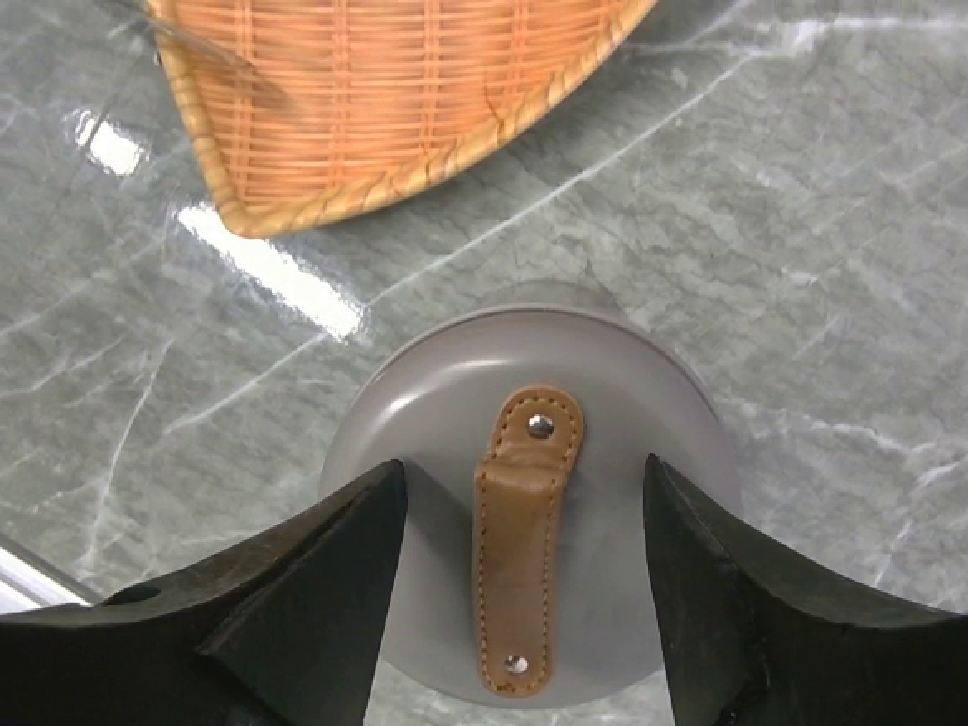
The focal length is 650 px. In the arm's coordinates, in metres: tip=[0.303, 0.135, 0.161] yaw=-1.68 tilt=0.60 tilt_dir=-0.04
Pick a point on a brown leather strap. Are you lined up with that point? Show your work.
Brown leather strap: at (527, 531)
Where the gripper would land if lowered straight down: (519, 474)
Offset right in the picture ≈ 0.003 m
Offset up in the picture ≈ -0.009 m
Picture right, in the arm's axes = (cos(yaw), sin(yaw)) = (cos(-1.68), sin(-1.68)) = (-0.109, -0.994)
Picture up, in the arm's axes = (-sin(yaw), cos(yaw)) = (0.994, -0.109)
Move = offset right × picture right + offset up × picture up = 0.003 × (-0.109, -0.994) + (-0.009) × (0.994, -0.109) = (-0.009, -0.002) m
Target = tip + move = (0.303, 0.135) + (-0.009, -0.002) = (0.294, 0.133) m
Distance to move = √((-0.009)² + (-0.002)²) = 0.009 m
Lined up (within 0.02 m)? 0.009 < 0.02, so yes
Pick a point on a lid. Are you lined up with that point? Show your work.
Lid: at (622, 416)
Where the gripper would land if lowered straight down: (519, 474)
Offset right in the picture ≈ 0.023 m
Offset up in the picture ≈ 0.014 m
Picture right, in the arm's axes = (cos(yaw), sin(yaw)) = (cos(-1.68), sin(-1.68)) = (-0.109, -0.994)
Picture up, in the arm's axes = (-sin(yaw), cos(yaw)) = (0.994, -0.109)
Move = offset right × picture right + offset up × picture up = 0.023 × (-0.109, -0.994) + 0.014 × (0.994, -0.109) = (0.011, -0.024) m
Target = tip + move = (0.303, 0.135) + (0.011, -0.024) = (0.314, 0.111) m
Distance to move = √(0.011² + (-0.024)²) = 0.026 m
Lined up (within 0.02 m)? 0.026 ≥ 0.02, so no
